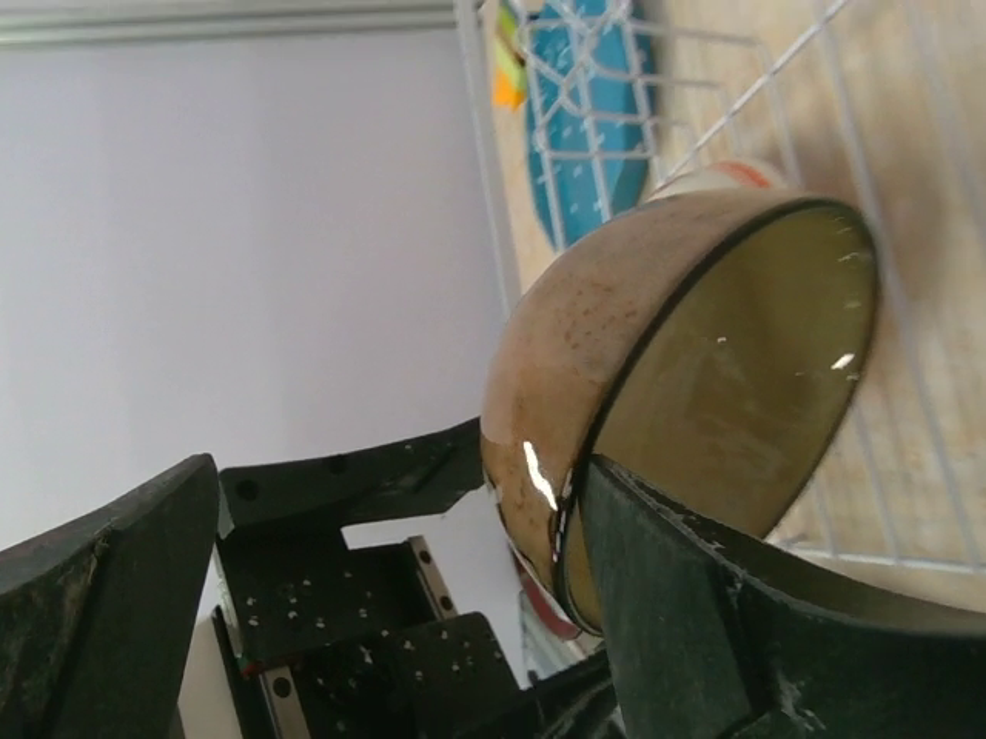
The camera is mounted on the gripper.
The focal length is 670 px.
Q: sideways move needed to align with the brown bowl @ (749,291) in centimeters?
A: 10.3 cm to the right, roughly.
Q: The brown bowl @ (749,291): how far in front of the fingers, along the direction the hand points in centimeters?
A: 6.4 cm in the pointing direction.
